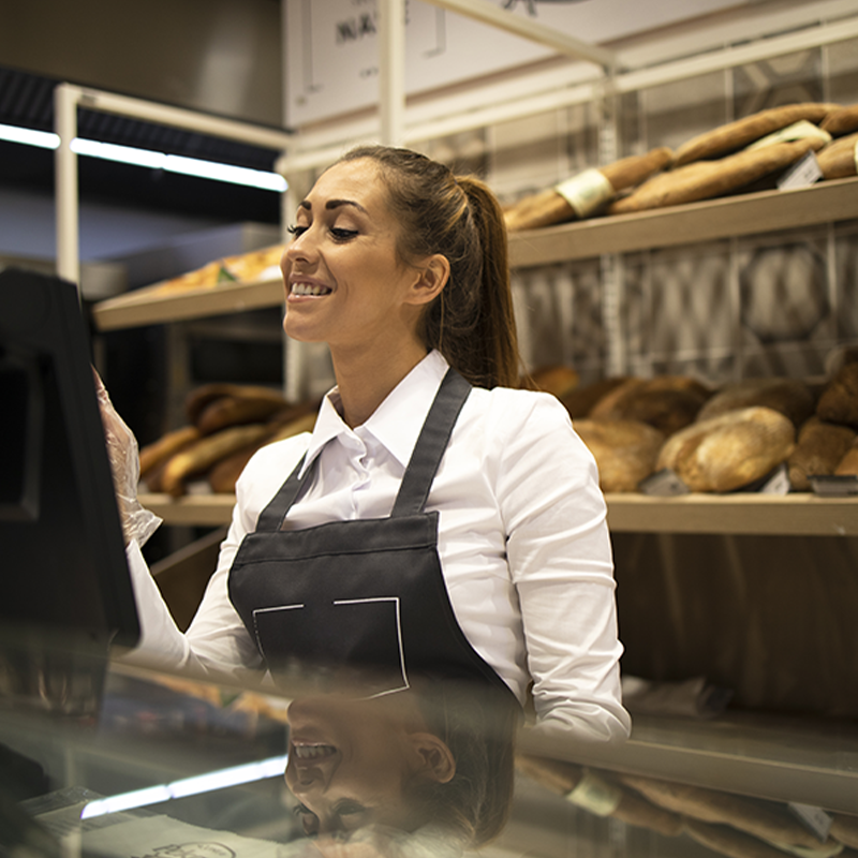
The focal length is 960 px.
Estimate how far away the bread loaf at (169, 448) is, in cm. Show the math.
Edges: (140, 470), (198, 430)
Physical size ≈ 17.8 cm
Apparent size = √((198 - 140)² + (470 - 430)²) = 70 px
Distance from the camera = focal length · physical size / apparent size = 960 · 17.8 / 70 = 244.1 cm
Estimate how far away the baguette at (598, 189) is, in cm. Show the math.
Edges: (508, 230), (672, 153)
Physical size ≈ 32.5 cm
Apparent size = √((672 - 508)² + (230 - 153)²) = 181 px
Distance from the camera = focal length · physical size / apparent size = 960 · 32.5 / 181 = 172.4 cm
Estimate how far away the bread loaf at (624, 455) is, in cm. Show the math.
Edges: (579, 436), (664, 436)
Physical size ≈ 15.1 cm
Apparent size = 664 - 579 = 85 px
Distance from the camera = focal length · physical size / apparent size = 960 · 15.1 / 85 = 170.5 cm
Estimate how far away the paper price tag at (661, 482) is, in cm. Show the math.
Edges: (638, 487), (688, 487)
Physical size ≈ 8.5 cm
Apparent size = 688 - 638 = 50 px
Distance from the camera = focal length · physical size / apparent size = 960 · 8.5 / 50 = 163.2 cm
